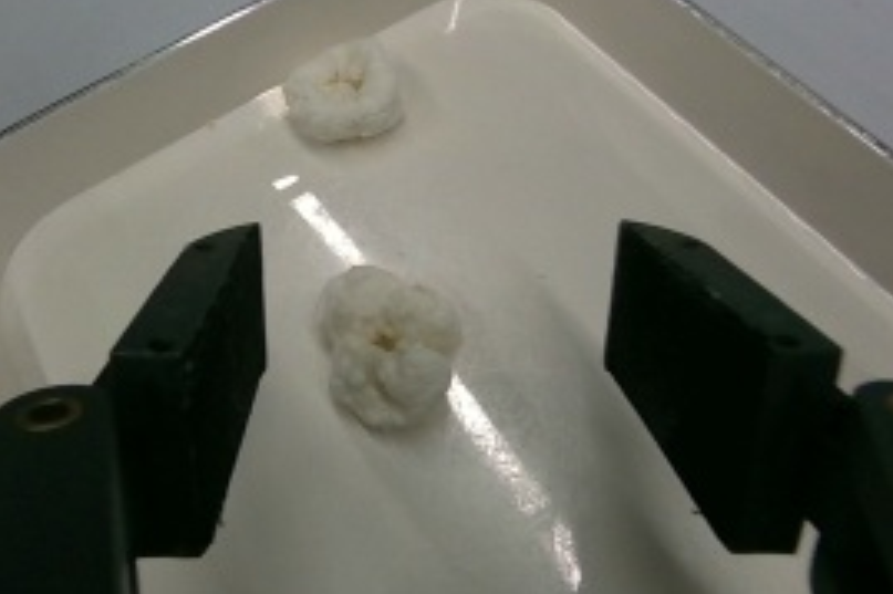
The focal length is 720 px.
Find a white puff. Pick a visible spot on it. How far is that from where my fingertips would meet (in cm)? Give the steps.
Where the fingertips would meet: pixel (434, 270), depth ≈ 11.2 cm
White puff: pixel (340, 87), depth ≈ 14.7 cm
Forward = object depth − fingertip depth = 14.7 − 11.2 = 3.5 cm
Right of the fingertips ≈ -1.6 cm
Down from the fingertips ≈ -3.5 cm
Total distance = √(forward² + right² + down²) = √(3.5² + (-1.6)² + (-3.5)²) = 5.2 cm
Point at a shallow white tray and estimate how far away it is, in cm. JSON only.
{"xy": [599, 114], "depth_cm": 14.8}
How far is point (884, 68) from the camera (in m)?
0.15
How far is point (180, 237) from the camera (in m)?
0.14
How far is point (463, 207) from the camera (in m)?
0.14
